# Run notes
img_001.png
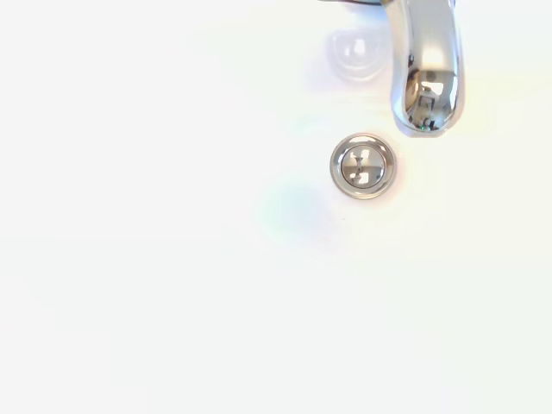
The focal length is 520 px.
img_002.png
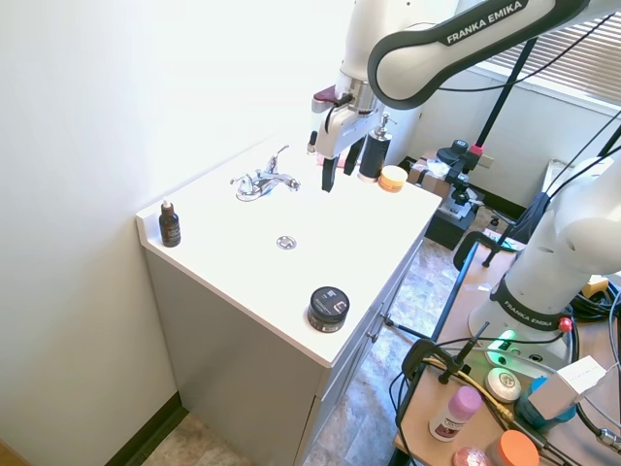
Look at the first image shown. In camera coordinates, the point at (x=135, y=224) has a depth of 0.452m.
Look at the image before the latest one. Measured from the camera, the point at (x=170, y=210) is 0.451m away.
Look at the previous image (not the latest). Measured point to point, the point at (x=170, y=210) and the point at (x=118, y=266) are 0.065m apart.
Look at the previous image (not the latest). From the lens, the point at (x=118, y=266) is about 0.449m away.
